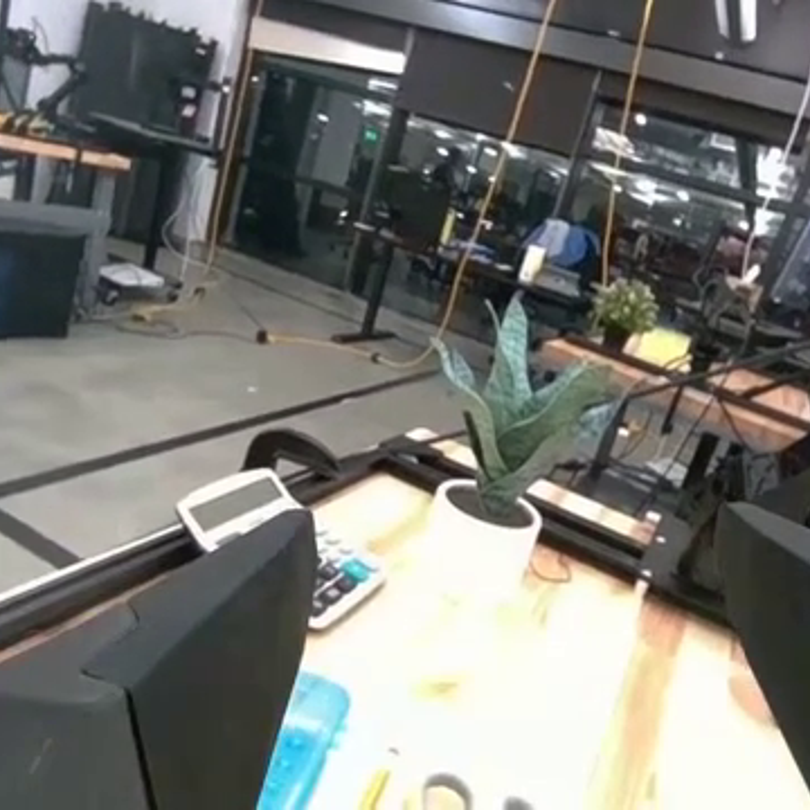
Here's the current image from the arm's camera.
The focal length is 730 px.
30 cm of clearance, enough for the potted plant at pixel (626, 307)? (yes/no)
yes
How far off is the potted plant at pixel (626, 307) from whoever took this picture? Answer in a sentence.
The distance between the lens and the potted plant at pixel (626, 307) is 94.3 in.
